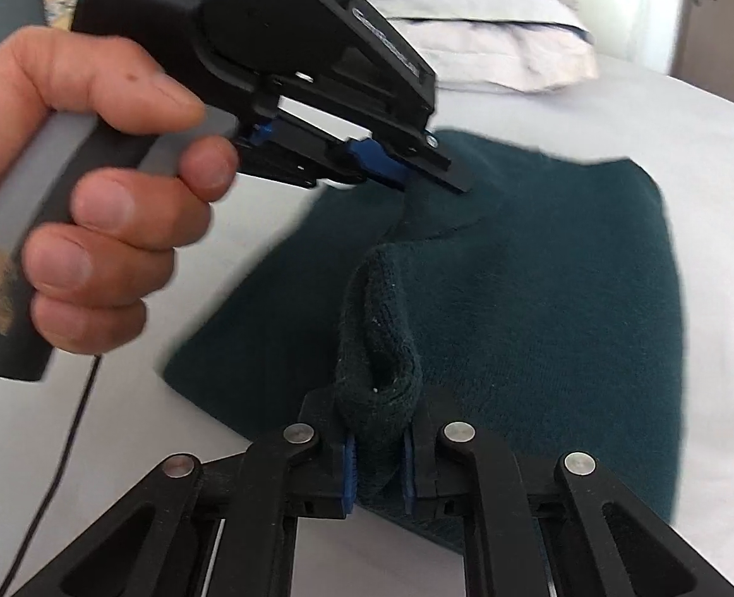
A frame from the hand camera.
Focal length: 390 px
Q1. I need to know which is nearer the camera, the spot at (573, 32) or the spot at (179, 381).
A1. The spot at (179, 381), I think.

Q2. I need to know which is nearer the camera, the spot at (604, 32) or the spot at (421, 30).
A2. The spot at (421, 30), I think.

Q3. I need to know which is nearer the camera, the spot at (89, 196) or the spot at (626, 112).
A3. The spot at (89, 196), I think.

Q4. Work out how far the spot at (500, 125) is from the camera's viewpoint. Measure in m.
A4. It's 0.449 meters away.

